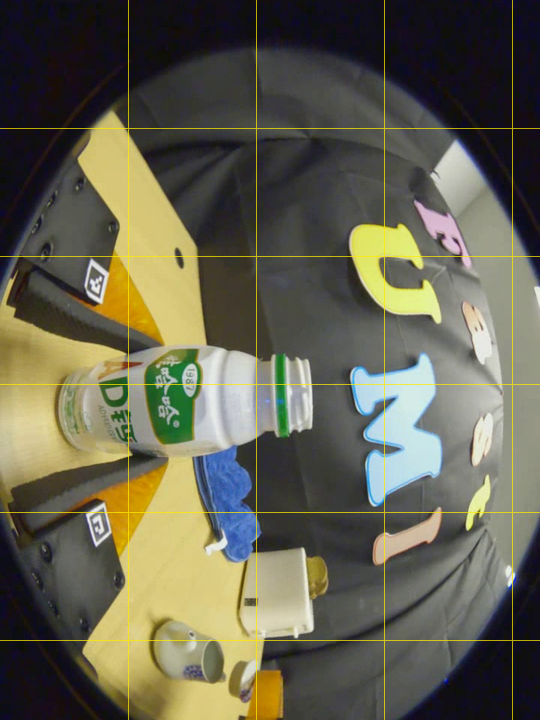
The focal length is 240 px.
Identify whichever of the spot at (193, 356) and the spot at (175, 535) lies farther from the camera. the spot at (175, 535)
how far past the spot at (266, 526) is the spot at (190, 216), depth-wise roughly 19.0 cm
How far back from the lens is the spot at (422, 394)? roughly 54.2 cm
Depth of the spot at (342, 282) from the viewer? roughly 61.2 cm
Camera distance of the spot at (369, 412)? roughly 54.2 cm
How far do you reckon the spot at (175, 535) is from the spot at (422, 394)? roughly 72.0 cm
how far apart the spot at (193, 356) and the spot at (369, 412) roughly 56.1 cm
